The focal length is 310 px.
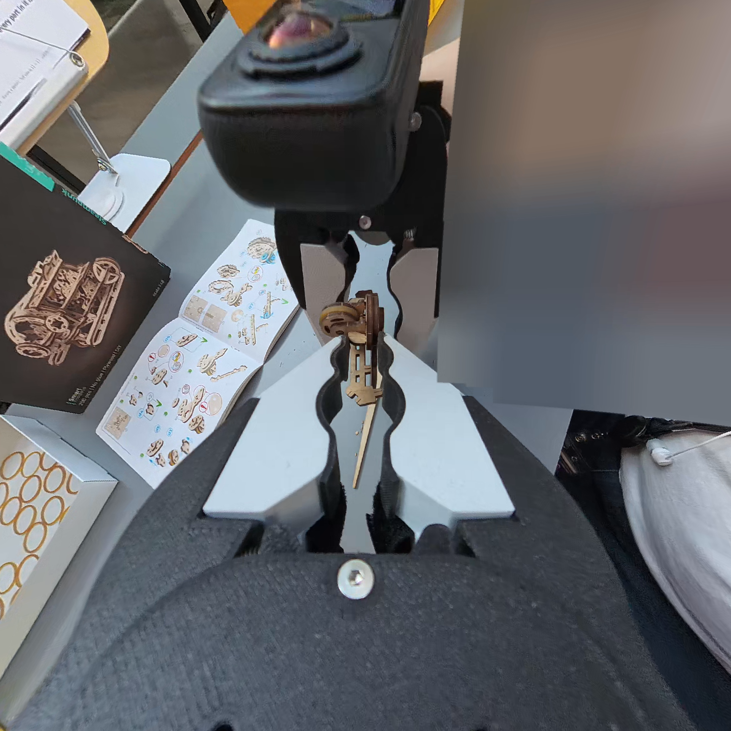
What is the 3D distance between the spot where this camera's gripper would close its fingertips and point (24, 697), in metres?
0.418

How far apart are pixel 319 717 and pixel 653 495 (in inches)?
12.80

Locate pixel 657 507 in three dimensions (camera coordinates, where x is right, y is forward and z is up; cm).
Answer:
(23.3, 24.5, -11.3)

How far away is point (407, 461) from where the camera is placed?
0.075m

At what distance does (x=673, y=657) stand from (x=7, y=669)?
0.563 m

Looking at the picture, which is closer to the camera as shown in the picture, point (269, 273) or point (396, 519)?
point (396, 519)

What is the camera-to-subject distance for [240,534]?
60 millimetres

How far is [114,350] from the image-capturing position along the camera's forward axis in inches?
14.05

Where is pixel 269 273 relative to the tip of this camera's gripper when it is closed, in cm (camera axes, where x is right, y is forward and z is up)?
(-10.8, 19.5, 9.0)

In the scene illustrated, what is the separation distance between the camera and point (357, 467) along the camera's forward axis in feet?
0.820

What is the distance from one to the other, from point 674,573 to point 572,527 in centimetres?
29.2

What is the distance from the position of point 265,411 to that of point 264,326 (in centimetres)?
24.4

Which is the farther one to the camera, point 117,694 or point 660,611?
point 660,611

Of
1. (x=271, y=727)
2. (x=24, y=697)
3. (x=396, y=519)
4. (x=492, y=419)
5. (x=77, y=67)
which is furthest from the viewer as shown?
(x=77, y=67)

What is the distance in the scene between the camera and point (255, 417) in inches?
3.46

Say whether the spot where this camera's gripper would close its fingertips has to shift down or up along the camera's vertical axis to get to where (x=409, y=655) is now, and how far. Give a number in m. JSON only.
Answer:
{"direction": "down", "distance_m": 0.054}

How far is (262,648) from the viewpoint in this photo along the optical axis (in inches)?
1.70

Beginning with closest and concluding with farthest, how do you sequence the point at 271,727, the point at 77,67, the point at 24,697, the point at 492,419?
the point at 271,727
the point at 492,419
the point at 24,697
the point at 77,67

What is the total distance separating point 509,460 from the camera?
0.075 meters

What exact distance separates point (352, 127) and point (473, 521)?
0.260 ft

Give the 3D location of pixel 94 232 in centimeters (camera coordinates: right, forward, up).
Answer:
(-27.0, 30.6, 13.3)

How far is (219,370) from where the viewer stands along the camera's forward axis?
0.309 metres

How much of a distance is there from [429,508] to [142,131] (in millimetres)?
763

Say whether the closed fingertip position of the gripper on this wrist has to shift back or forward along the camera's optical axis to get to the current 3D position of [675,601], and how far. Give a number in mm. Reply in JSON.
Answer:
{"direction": "forward", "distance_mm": 91}

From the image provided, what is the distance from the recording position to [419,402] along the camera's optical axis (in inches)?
3.65

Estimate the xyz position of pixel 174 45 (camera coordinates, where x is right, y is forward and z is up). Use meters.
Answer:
(-1.528, 2.450, 2.554)

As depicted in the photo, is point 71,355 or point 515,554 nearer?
point 515,554
